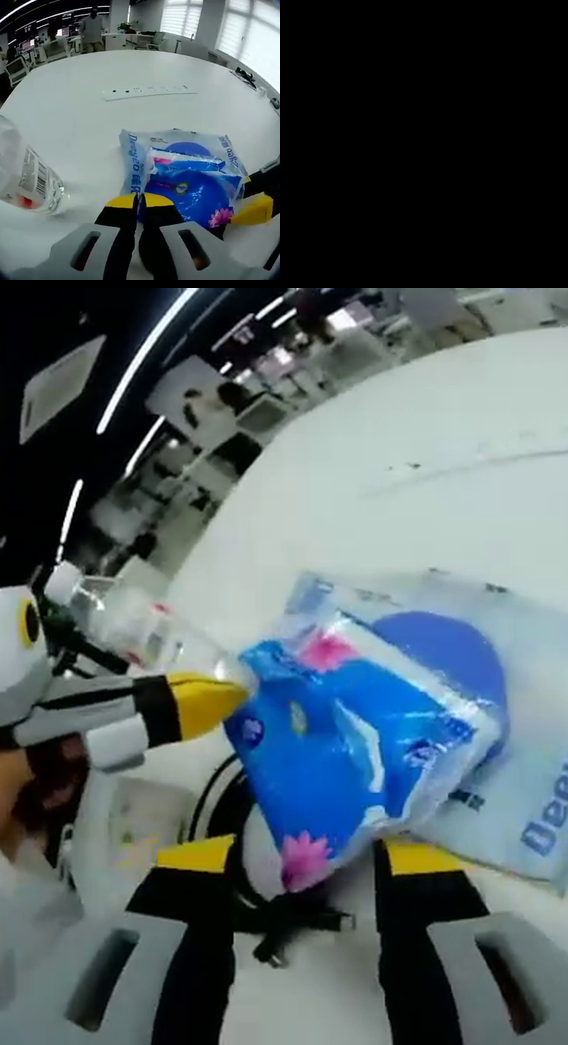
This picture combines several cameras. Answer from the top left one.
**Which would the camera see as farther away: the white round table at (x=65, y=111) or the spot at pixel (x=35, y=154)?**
white round table at (x=65, y=111)

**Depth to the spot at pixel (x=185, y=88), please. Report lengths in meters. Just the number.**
0.360

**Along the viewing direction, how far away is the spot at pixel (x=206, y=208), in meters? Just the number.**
0.115

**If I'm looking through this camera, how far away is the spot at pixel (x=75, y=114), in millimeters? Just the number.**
236

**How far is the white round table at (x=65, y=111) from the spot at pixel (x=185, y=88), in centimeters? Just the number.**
35.8

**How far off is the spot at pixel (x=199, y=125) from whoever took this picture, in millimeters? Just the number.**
252

